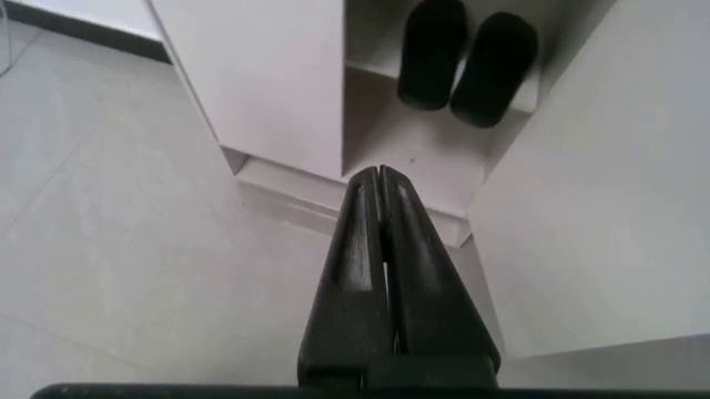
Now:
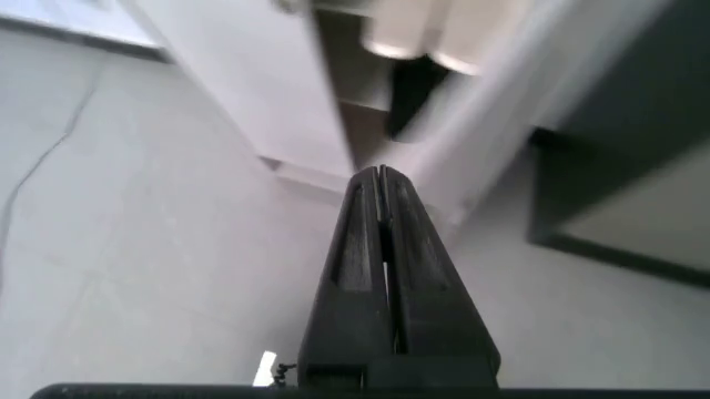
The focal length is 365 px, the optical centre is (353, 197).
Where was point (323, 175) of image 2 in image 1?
[300, 181]
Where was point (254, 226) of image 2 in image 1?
[203, 242]
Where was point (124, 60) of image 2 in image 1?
[63, 41]
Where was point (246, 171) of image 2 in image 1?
[201, 174]
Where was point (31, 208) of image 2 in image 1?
out of view
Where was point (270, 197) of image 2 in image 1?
[228, 207]
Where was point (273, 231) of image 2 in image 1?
[228, 248]
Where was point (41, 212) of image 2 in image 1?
out of view
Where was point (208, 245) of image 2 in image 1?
[136, 264]
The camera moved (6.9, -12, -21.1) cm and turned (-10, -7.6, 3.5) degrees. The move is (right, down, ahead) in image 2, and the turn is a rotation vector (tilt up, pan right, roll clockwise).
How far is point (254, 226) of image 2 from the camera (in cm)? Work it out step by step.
Same point in image 1: (203, 242)
Lens distortion: small
Without the rotation = (203, 242) rotated by (10, 7.6, -3.5) degrees = (259, 185)
Disparity in y = 185 - 226 = -41 px
Pixels from centre = 185 - 197 = -12 px
Depth = (focal length * move down - pixels from centre * move ahead) / disparity = (365 * (-12) - (-12) * (-21.1)) / (-41) = (-4380 - 253.2) / (-41) = -4633.2 / (-41) = 113.0 cm
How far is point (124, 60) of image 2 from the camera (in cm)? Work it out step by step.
Same point in image 1: (63, 41)
Lens distortion: small
Without the rotation = (63, 41) rotated by (10, 7.6, -3.5) degrees = (104, -4)
Disparity in y = -4 - 60 = -64 px
Pixels from centre = -4 - 197 = -201 px
Depth = (focal length * move down - pixels from centre * move ahead) / disparity = (365 * (-12) - (-201) * (-21.1)) / (-64) = (-4380 - 4241.1) / (-64) = -8621.1 / (-64) = 134.7 cm
